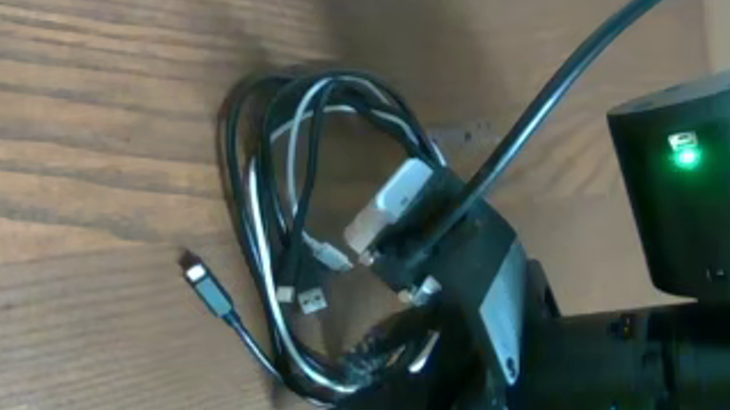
In this photo, of point (197, 88) and point (481, 289), the one closer to the camera is point (481, 289).
The segment joining point (481, 289) and point (442, 117) has a length of 223 mm.
In this image, the depth of point (408, 106) is roughly 434 mm.
